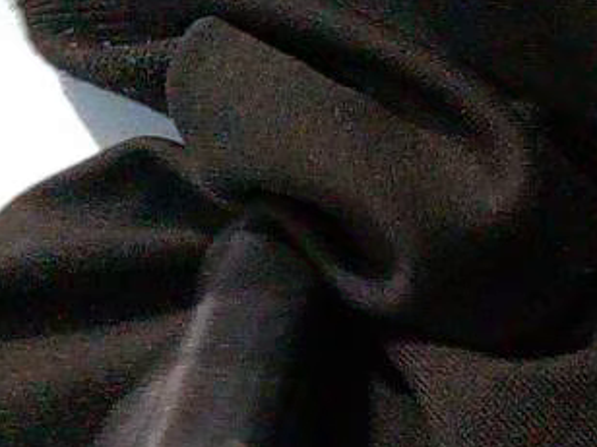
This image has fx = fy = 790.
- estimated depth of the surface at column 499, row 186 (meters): 0.076
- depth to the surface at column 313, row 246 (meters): 0.080
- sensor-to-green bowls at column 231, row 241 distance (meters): No green bowls visible.
